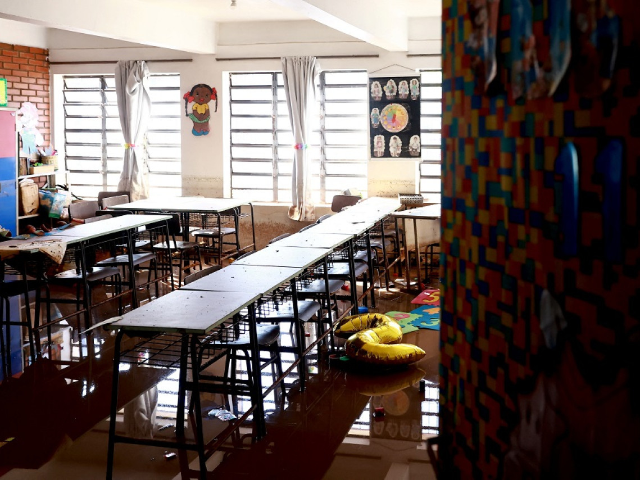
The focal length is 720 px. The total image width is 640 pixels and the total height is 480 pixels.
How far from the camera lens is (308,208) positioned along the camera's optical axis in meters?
9.50

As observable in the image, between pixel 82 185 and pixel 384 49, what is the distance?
4.93 meters

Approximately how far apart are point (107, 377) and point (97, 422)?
32.4 inches

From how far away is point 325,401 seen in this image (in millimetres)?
4602

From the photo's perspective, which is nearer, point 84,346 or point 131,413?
point 131,413

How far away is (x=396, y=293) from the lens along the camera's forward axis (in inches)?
301

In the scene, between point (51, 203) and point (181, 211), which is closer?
point (181, 211)

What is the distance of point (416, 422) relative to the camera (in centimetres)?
426

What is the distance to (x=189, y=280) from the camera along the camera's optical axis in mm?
4537

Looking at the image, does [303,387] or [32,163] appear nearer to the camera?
[303,387]

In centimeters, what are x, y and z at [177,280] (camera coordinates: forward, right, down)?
(827, -165, 47)

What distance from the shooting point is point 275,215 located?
384 inches

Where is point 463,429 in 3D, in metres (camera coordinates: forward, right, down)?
(0.72, 0.14, 0.19)

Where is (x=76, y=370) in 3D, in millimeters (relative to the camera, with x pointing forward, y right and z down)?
(5147, -1753, 941)

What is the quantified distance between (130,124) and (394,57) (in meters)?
3.75

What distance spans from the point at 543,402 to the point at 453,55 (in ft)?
1.10

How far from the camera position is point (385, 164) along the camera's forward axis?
9296mm

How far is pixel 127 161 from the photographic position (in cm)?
1006

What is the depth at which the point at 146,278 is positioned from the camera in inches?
335

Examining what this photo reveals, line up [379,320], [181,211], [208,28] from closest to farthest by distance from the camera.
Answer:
[379,320] < [181,211] < [208,28]

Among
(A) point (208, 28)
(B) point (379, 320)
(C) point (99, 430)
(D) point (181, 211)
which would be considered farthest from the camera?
(A) point (208, 28)

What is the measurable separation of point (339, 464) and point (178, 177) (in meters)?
7.34

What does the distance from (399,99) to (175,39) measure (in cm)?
288
